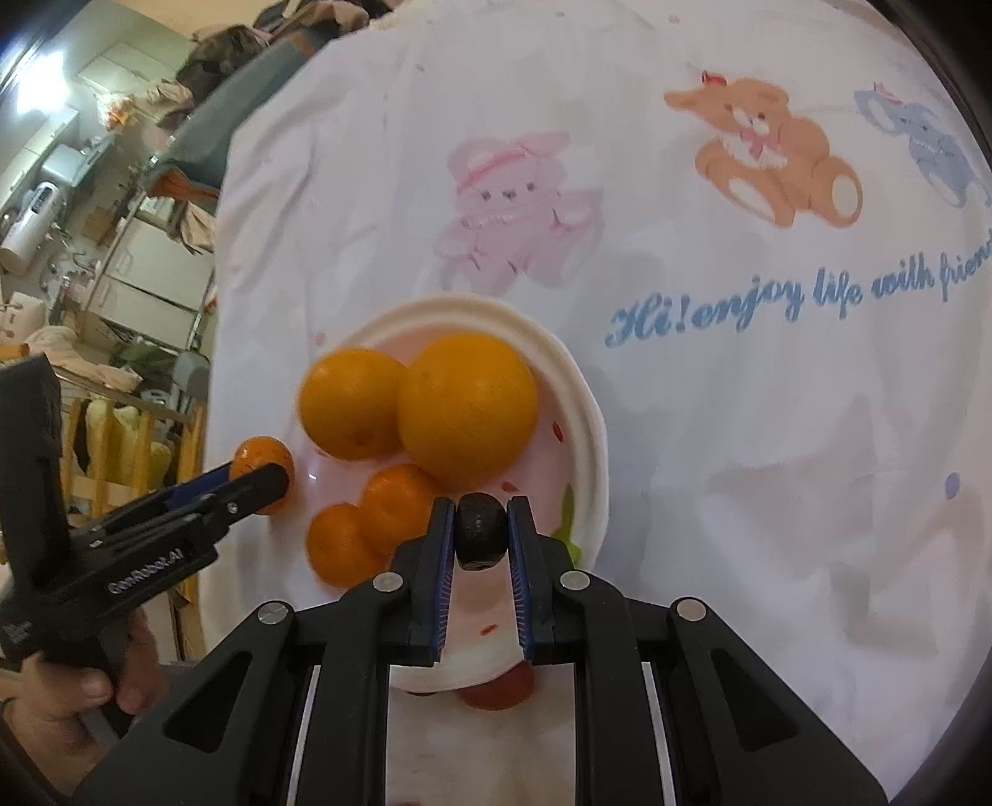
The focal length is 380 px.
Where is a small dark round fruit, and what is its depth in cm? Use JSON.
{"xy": [477, 539], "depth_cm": 10.6}
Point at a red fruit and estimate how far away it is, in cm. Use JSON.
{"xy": [501, 689], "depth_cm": 12.9}
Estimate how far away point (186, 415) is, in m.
1.160
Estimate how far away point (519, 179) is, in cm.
20.7
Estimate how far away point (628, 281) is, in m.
0.157
